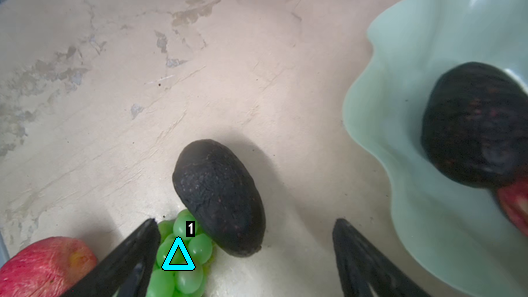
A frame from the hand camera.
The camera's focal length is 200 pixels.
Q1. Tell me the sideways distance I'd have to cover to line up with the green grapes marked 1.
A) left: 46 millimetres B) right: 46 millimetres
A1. A

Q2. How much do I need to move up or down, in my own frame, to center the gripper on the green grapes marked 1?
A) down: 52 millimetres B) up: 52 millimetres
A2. A

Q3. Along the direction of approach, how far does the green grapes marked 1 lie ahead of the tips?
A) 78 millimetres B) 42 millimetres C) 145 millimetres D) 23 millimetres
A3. D

